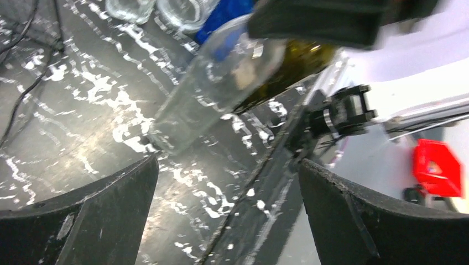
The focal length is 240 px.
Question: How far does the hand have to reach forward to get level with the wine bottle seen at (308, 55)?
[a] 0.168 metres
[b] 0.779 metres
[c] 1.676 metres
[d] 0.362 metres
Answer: a

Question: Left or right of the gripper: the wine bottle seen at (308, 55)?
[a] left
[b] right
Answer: b

